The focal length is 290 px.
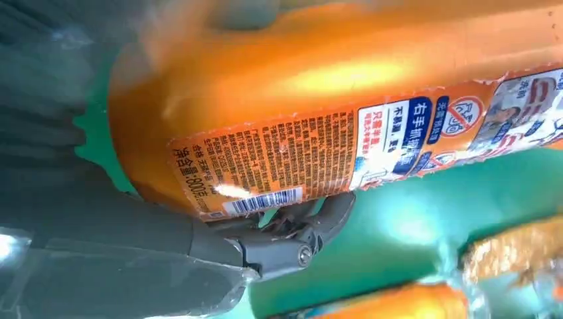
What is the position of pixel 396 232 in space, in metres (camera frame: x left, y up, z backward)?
(-0.116, -0.073, -0.292)

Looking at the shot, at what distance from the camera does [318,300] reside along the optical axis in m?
0.372

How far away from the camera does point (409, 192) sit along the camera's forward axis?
9.79 inches

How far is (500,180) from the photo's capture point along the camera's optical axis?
0.260m

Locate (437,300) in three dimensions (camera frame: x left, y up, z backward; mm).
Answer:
(-191, -170, -348)

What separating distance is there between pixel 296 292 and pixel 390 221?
0.151 m

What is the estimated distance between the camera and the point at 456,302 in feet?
1.145

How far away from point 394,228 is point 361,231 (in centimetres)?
3.5

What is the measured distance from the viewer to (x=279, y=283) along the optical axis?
1.061 feet

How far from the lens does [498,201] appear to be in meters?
0.285

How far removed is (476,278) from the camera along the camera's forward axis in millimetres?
388

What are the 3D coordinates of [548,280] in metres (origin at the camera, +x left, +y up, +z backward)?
(-0.422, -0.188, -0.451)

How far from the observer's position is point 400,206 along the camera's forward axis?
261mm

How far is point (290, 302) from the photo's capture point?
360 millimetres
